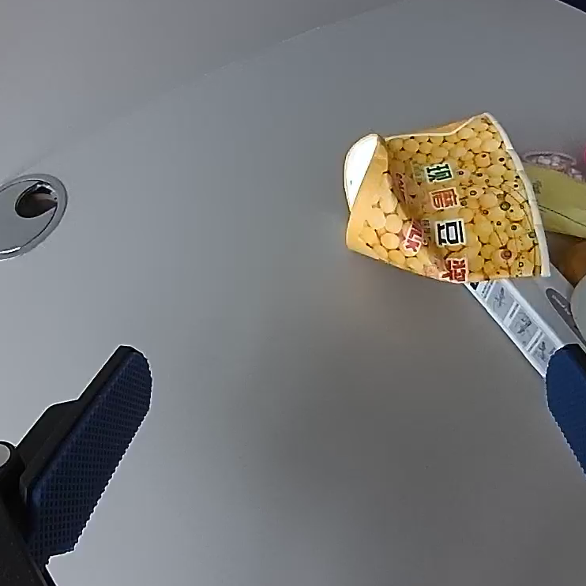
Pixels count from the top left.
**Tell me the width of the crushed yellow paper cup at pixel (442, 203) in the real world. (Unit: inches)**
3

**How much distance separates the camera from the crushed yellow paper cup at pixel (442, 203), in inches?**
8

